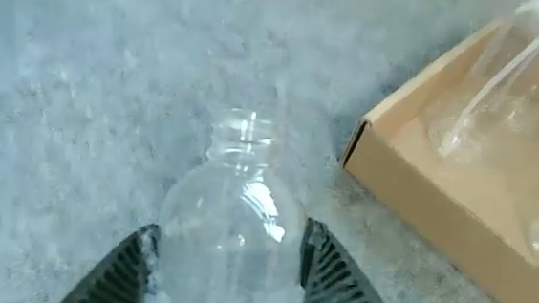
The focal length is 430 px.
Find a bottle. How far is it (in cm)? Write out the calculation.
Location: (231, 221)
Edges: (160, 246), (299, 246)
Apparent span = 299 - 160 = 139 px
Actual span ~ 4.0 cm
Distance from the camera = focal length * actual span / apparent span = 430 * 4.0 / 139 = 12.4 cm
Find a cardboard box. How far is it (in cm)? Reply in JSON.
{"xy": [457, 204], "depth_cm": 18.9}
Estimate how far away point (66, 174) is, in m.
0.222
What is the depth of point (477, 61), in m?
0.289
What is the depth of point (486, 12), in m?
0.349
